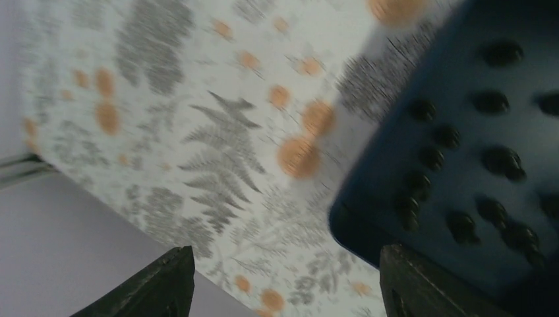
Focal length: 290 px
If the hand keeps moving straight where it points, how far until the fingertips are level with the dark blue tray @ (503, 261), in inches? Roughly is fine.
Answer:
4 in
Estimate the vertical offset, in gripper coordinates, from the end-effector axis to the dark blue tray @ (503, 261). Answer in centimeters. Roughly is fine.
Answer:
Down 9 cm
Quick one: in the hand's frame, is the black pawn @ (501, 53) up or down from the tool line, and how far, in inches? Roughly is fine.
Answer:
Up 2 in
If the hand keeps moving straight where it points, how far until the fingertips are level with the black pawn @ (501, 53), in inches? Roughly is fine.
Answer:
5 in
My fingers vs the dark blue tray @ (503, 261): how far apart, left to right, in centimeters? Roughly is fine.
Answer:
Right 17 cm
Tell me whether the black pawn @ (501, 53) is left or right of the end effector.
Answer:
Right
